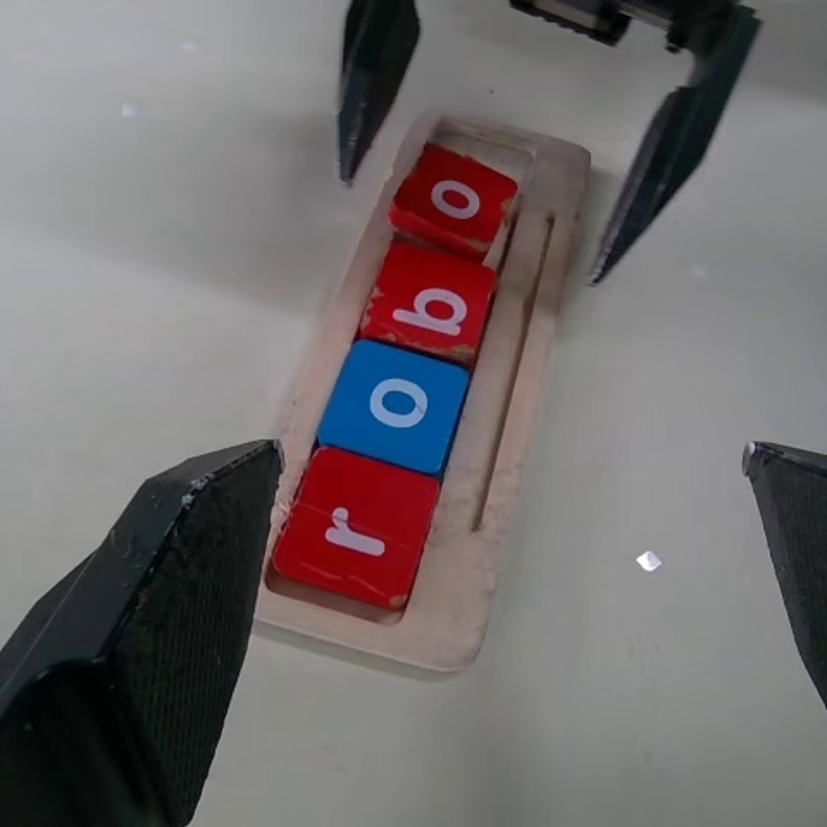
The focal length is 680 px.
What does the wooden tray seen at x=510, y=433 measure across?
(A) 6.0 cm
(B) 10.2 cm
(A) 6.0 cm
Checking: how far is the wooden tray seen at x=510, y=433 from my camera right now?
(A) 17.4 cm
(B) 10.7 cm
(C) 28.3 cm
(A) 17.4 cm
